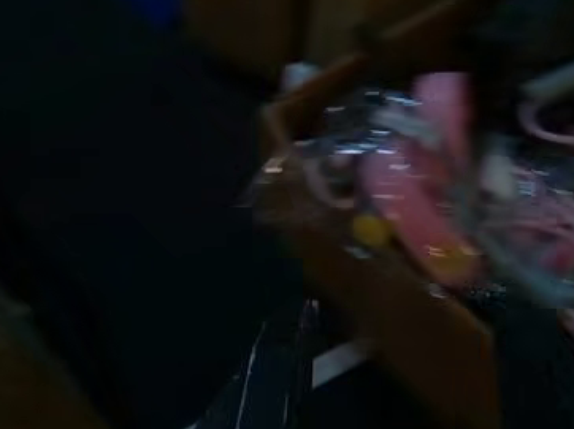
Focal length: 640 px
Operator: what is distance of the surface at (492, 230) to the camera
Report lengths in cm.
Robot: 50.3 cm
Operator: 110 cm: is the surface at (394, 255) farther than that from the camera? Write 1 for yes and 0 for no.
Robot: 0
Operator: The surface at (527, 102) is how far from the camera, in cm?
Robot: 57.7 cm
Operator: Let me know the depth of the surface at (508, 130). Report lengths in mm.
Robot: 588 mm
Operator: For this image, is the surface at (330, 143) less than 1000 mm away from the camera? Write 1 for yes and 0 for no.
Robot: 1
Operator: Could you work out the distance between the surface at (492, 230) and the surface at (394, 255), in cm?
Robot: 8.2 cm
